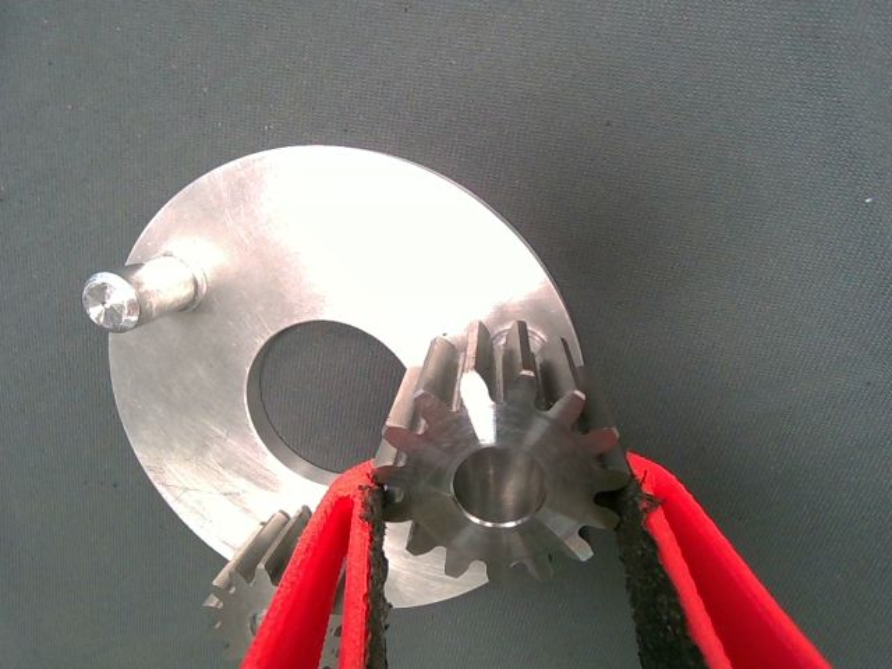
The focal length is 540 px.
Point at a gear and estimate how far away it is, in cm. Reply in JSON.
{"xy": [491, 459], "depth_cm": 8.5}
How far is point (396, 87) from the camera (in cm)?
12.8
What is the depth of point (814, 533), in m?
0.147
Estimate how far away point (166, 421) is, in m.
0.164
